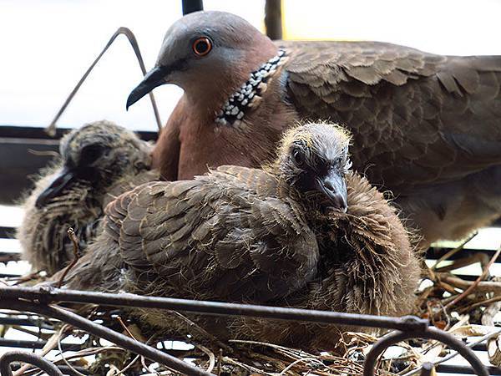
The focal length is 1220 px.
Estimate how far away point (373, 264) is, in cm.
35.1
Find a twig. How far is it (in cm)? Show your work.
Location: (476, 282)
Opposite edges: (446, 309), (500, 246)
Size in the image = √((500 − 446)² + (309 − 246)²) = 83 px
Physical size ≈ 2.7 cm
Distance = focal length × physical size / size in the image = 1220 × 2.7 / 83 = 39.7 cm
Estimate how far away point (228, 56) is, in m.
0.407
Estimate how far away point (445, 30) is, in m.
0.471
